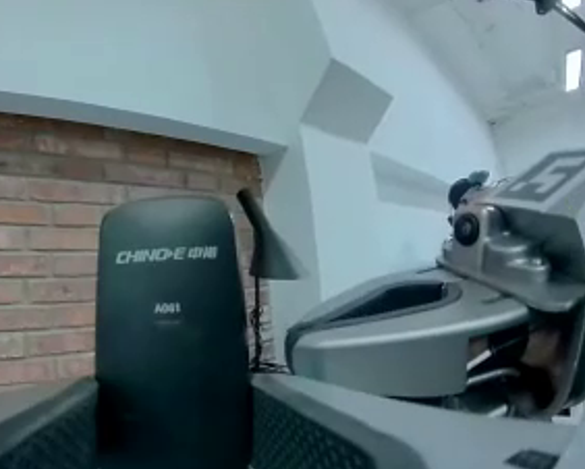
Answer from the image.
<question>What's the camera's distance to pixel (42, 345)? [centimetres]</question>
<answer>approximately 50 cm</answer>
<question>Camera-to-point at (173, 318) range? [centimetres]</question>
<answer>approximately 9 cm</answer>
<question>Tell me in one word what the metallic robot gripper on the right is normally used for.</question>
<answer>Grasping</answer>
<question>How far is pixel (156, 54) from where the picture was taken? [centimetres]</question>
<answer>approximately 66 cm</answer>
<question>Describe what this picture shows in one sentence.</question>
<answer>An upright black object with white CHINO-E lettering stands in front of a brick and pale-painted wall, with a grey metallic gripper on the right.</answer>
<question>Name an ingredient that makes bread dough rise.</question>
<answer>Yeast</answer>
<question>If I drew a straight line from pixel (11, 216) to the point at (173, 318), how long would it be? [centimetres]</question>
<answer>approximately 67 cm</answer>
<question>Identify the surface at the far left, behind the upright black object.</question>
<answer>It is a wall of reddish-brown bricks.</answer>
